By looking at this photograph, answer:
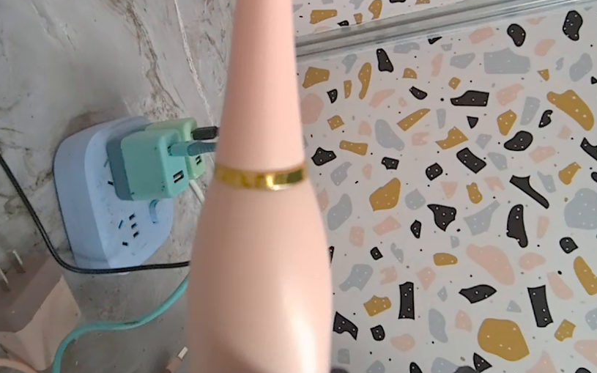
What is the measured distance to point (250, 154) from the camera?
0.066 meters

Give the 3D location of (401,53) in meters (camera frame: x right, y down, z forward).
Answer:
(0.181, -0.230, 0.900)

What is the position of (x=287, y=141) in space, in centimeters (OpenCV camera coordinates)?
(-0.2, -0.6, 6.7)

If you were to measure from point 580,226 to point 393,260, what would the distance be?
0.899 ft

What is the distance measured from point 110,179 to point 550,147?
719 millimetres

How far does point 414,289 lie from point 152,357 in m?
0.506

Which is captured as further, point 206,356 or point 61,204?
point 61,204

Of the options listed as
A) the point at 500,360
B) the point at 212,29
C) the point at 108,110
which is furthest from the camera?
the point at 500,360

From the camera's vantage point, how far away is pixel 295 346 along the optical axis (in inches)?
2.82

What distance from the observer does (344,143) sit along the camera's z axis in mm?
893

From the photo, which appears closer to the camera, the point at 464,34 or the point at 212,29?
the point at 212,29

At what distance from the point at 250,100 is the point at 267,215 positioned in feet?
0.049

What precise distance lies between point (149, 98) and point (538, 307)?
63.9 cm

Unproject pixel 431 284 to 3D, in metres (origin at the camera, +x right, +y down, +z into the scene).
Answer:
(0.200, 0.137, 0.821)

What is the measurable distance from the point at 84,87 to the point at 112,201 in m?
0.086

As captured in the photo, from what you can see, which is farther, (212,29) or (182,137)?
(212,29)

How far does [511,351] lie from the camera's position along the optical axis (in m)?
0.781

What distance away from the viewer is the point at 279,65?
0.065 metres

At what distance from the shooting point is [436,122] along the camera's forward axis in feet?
2.836

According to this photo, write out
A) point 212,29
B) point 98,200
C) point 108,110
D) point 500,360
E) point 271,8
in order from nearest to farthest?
point 271,8, point 98,200, point 108,110, point 212,29, point 500,360

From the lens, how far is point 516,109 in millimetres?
840

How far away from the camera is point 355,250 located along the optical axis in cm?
85.5

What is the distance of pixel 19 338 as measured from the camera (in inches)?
10.16
